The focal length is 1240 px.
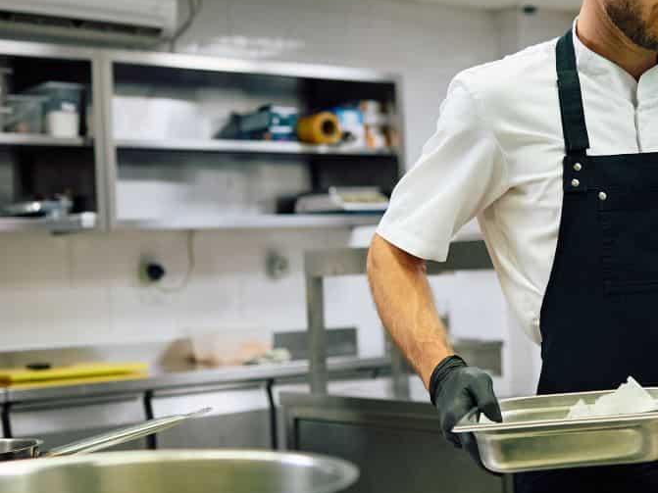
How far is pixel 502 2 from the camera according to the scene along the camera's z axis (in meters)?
7.01

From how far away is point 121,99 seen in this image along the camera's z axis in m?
5.98

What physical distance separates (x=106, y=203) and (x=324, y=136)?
3.80ft

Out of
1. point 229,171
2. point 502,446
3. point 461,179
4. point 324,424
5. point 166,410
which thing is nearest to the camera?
point 502,446

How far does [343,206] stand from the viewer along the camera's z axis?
20.2ft

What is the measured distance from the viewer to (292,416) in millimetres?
3883

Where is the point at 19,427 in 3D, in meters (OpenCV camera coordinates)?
(-1.18, 0.70, 5.00)

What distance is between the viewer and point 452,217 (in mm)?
1879

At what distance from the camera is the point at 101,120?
5.38m

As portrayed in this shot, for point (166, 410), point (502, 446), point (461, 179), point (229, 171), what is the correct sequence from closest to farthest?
point (502, 446), point (461, 179), point (166, 410), point (229, 171)

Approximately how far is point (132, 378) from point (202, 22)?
1892 millimetres

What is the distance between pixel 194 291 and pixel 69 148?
999mm

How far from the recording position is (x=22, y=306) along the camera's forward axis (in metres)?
5.70

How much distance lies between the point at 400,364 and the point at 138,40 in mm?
2292

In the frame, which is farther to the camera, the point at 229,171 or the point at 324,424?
the point at 229,171

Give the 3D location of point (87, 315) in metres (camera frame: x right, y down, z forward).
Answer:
(-1.08, 0.32, 5.86)

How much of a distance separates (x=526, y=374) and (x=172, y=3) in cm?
234

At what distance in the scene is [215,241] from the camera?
6233 millimetres

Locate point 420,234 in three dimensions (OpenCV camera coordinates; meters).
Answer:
(0.14, -0.02, 1.88)

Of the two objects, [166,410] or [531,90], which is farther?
[166,410]

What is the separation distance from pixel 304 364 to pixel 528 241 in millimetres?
3813

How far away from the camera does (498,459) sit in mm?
1439

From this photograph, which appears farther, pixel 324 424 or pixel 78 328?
pixel 78 328
